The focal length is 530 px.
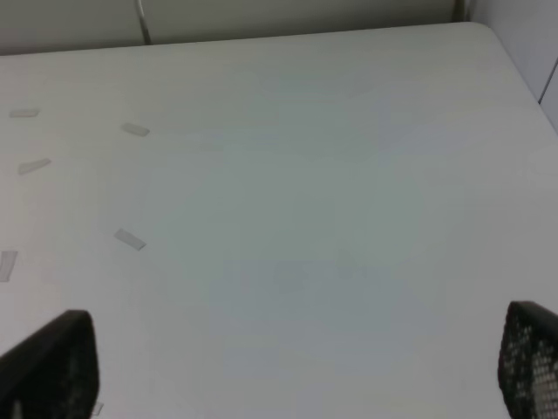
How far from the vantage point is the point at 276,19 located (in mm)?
646

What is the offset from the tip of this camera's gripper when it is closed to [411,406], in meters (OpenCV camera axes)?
(0.078, 0.091, 0.210)

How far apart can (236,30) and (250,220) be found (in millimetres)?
311

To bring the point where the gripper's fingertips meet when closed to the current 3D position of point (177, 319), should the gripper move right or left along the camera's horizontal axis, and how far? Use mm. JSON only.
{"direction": "left", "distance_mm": 76}

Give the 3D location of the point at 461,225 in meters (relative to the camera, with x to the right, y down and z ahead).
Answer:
(0.144, 0.012, 0.426)

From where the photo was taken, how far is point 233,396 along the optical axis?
0.34 meters

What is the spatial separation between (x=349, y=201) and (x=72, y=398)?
1.196 feet

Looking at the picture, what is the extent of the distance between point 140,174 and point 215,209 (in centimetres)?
8.6

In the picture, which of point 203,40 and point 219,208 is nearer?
point 219,208

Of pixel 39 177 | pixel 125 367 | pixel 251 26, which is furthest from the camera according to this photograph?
pixel 251 26

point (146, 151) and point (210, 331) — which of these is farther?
point (146, 151)

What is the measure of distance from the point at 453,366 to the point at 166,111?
1.196 ft

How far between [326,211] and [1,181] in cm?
29.4

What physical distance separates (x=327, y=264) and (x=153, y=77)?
312 millimetres

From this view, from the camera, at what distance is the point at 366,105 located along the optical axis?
0.54m

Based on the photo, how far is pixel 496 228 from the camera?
1.380 feet

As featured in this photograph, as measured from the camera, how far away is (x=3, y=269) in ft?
1.38

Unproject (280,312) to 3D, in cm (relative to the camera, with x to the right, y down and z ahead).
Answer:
(-0.1, 7.4, 38.4)

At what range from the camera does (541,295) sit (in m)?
0.38

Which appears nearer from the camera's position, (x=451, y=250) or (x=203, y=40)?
(x=451, y=250)

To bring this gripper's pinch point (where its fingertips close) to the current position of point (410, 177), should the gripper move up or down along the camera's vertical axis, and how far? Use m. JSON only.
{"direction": "up", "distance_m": 0.058}

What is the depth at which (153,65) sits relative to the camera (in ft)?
1.98

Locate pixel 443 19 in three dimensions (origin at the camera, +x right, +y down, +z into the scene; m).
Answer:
(0.200, -0.234, 0.661)

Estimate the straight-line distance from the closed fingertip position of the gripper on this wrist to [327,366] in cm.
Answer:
24.4

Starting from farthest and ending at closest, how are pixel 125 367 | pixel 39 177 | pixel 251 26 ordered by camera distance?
pixel 251 26 → pixel 39 177 → pixel 125 367

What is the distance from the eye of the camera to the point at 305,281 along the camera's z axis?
0.40 m

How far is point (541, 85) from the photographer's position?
52.3 cm
